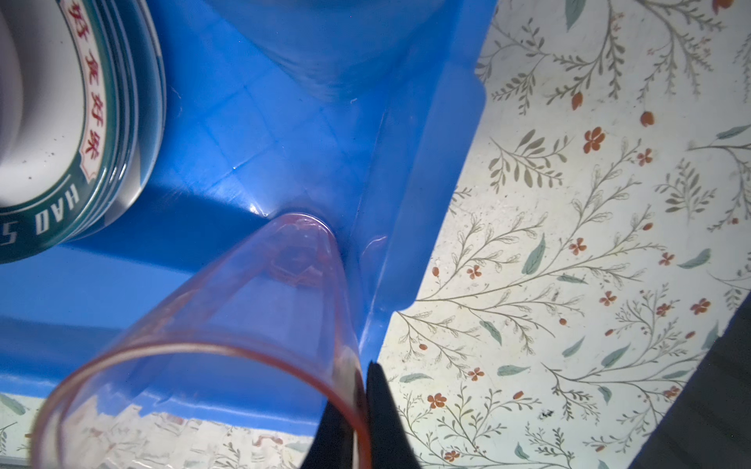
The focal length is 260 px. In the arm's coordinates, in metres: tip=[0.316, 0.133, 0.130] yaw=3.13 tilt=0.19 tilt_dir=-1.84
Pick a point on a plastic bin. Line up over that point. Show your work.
Plastic bin: at (264, 152)
Going straight down, the gripper lands at: (356, 334)
Gap right in the picture ~ -0.059 m
Gap up in the picture ~ 0.070 m
Picture right, in the arm's axes = (cos(yaw), sin(yaw)) = (cos(3.13), sin(3.13)) = (-1.000, 0.012)
Picture up, in the arm's axes = (-sin(yaw), cos(yaw)) = (-0.012, -1.000)
Move = gap right * picture right + gap up * picture up = -0.059 * (-1.000, 0.012) + 0.070 * (-0.012, -1.000) = (0.058, -0.071) m
New position = tip + move = (0.316, 0.133) + (0.058, -0.071) = (0.374, 0.062) m
Length of the move = sqrt(0.058**2 + (-0.071)**2) = 0.092 m
Lined up before moving (within 0.02 m)? 0.092 >= 0.02, so no
